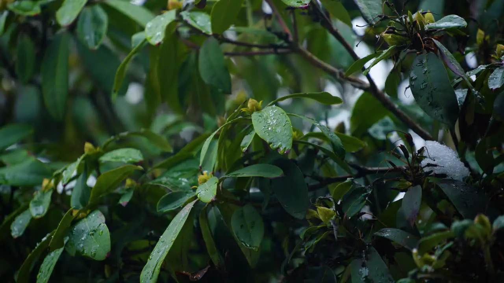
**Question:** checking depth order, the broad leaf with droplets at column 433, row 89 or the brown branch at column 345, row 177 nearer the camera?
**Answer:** The broad leaf with droplets

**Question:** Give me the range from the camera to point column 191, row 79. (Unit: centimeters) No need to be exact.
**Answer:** ~109 centimetres

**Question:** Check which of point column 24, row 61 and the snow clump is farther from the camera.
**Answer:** Point column 24, row 61

